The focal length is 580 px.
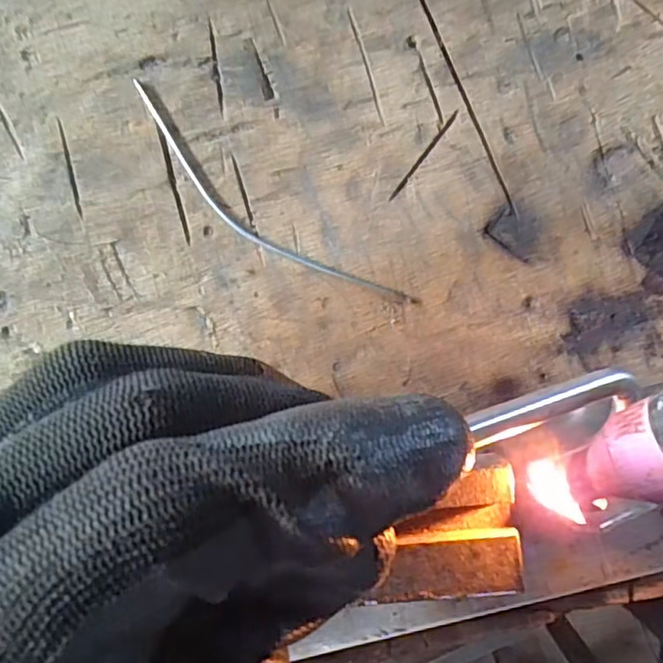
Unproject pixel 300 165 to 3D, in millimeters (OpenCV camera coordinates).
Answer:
(-8, -46, 159)

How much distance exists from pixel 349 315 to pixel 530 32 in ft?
0.297

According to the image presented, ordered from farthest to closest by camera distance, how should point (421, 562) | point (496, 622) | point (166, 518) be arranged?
point (496, 622)
point (421, 562)
point (166, 518)

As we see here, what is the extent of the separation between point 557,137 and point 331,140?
0.197 feet

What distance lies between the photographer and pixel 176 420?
86 mm

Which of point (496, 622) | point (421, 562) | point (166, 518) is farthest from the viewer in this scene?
point (496, 622)

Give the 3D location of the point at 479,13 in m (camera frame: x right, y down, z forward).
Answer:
(0.040, -0.086, 0.158)

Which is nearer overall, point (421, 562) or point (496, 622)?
point (421, 562)

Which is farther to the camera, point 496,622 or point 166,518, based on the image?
point 496,622

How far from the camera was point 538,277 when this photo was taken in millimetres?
153

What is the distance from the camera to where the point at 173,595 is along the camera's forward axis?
0.069 metres

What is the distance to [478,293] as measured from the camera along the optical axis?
15.4 cm

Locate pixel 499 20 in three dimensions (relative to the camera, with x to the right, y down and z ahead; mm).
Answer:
(45, -84, 157)

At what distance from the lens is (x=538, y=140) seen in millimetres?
155

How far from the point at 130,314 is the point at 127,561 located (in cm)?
10.3

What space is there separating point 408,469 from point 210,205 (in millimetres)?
103

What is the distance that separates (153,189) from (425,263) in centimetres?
7.8

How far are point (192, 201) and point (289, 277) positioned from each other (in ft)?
0.113

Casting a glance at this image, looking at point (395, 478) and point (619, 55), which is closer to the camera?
point (395, 478)

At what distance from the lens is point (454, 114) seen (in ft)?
0.515

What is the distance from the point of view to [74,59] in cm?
16.5

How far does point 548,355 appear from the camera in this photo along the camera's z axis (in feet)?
0.498

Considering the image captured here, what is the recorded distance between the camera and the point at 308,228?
0.158m
